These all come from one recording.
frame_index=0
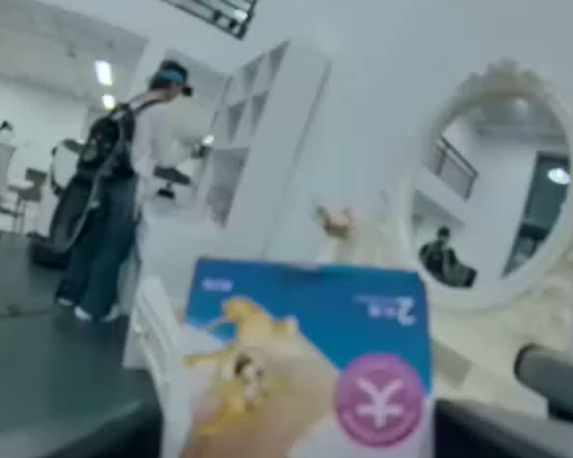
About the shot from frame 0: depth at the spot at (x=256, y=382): 3.5 inches
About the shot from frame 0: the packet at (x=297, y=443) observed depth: 3.1 inches
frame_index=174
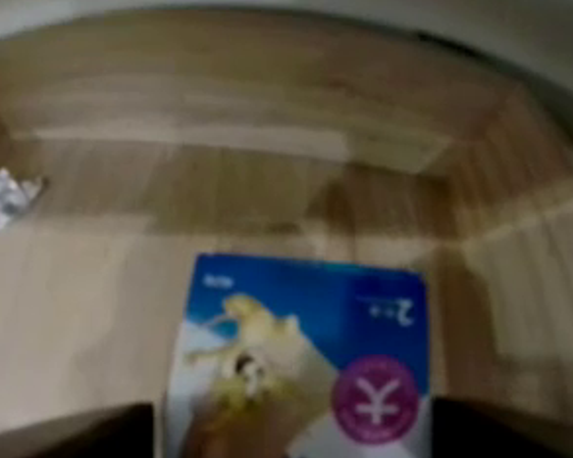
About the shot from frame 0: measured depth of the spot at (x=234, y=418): 3.2 inches
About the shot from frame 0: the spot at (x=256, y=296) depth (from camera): 3.9 inches
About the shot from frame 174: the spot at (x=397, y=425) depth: 3.5 inches
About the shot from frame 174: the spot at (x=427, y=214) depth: 6.4 inches
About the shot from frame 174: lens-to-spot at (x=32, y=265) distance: 4.9 inches
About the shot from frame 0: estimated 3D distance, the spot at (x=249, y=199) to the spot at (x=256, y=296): 54.2 inches
